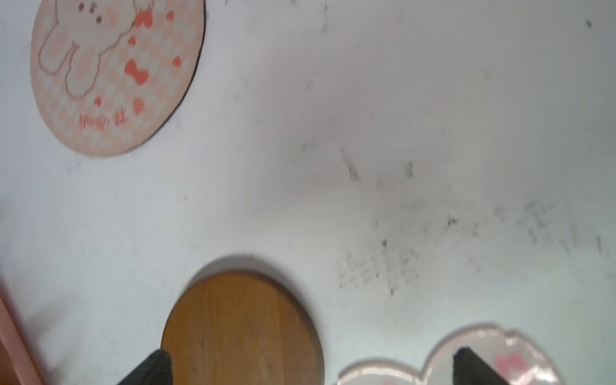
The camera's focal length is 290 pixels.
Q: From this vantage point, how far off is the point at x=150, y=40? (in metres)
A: 0.221 metres.
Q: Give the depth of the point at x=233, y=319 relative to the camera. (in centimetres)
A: 17.9 centimetres.
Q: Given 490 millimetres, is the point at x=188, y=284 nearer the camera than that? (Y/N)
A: Y.
